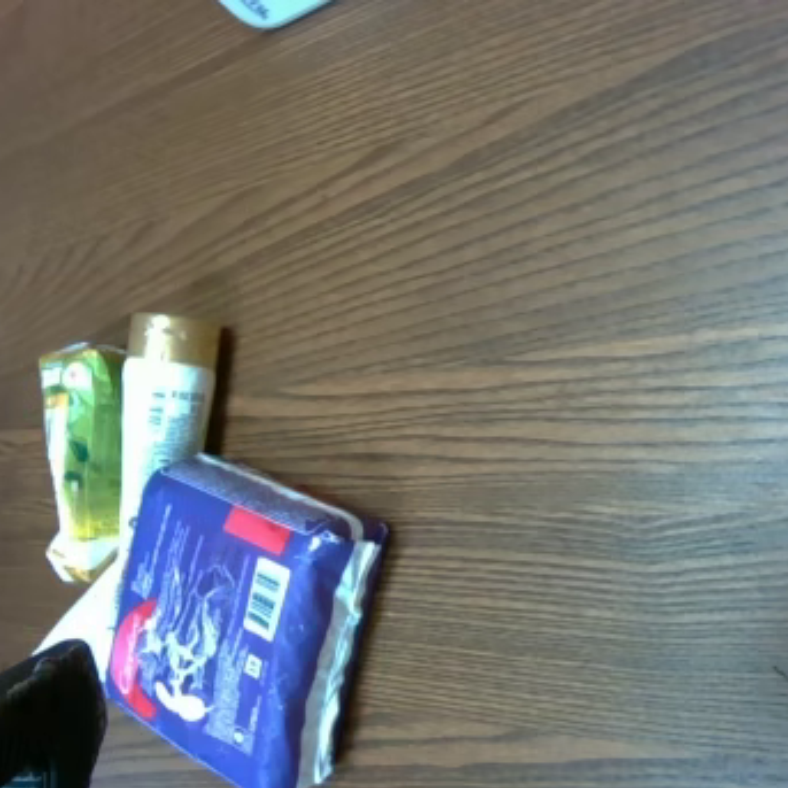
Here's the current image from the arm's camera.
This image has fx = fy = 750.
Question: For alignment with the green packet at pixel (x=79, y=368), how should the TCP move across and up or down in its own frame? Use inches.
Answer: The gripper should go 8.6 inches to the left and 3.3 inches down.

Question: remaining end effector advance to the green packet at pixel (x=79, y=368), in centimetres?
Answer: Around 32.2 centimetres forward.

